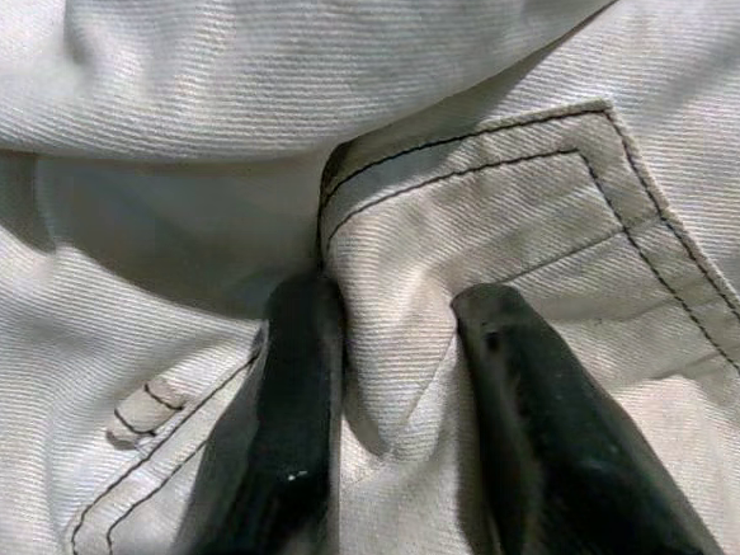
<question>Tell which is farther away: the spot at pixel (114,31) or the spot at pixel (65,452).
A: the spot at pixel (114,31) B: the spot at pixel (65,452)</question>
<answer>B</answer>
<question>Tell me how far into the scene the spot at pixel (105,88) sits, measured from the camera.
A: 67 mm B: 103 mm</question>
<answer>A</answer>
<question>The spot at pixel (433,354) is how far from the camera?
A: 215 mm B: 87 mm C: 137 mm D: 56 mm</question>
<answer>B</answer>
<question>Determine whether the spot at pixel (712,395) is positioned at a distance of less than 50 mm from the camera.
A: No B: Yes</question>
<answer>A</answer>
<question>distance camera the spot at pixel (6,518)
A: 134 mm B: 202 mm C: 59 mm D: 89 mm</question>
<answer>D</answer>
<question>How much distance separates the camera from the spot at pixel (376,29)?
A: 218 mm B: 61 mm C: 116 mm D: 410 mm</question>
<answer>B</answer>
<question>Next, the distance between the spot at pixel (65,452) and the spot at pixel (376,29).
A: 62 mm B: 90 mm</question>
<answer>B</answer>
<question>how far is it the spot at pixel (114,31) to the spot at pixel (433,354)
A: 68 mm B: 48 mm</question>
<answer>A</answer>
